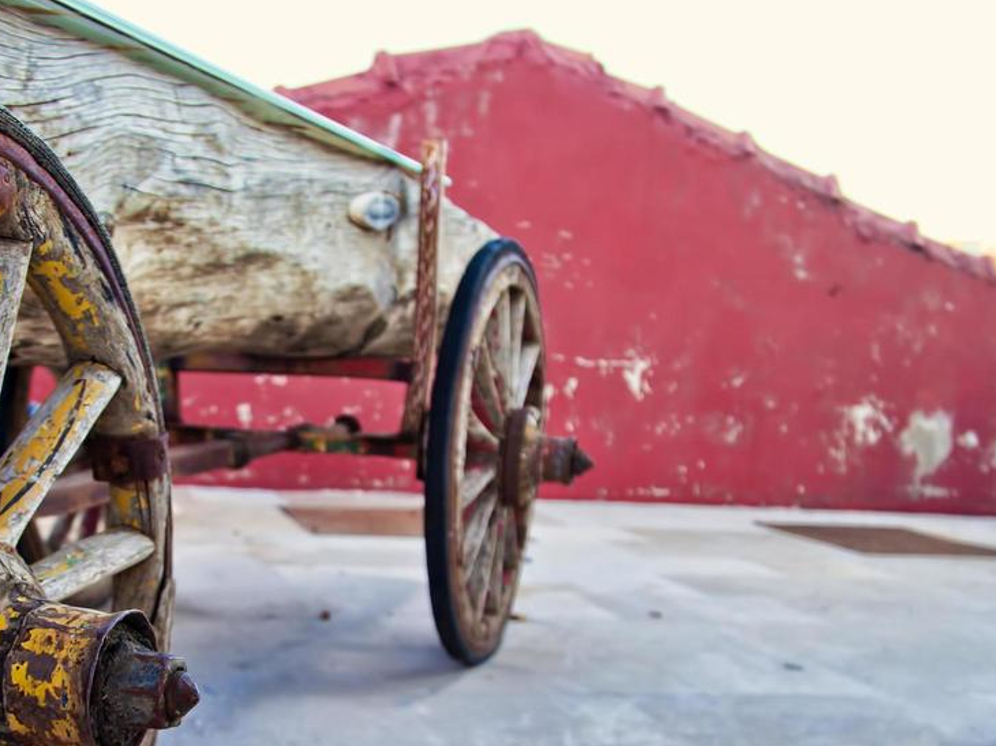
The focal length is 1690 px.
How much distance separates the camera from the black rubber tire near 441,446 in meters? No need to be exact. Leave out the unit. 3.2
How far apart, point to point, are the wooden wagon wheel near 485,448 and the black rubber tire near 441,446 in meters? No need to be exact. Leave out the unit. 0.4
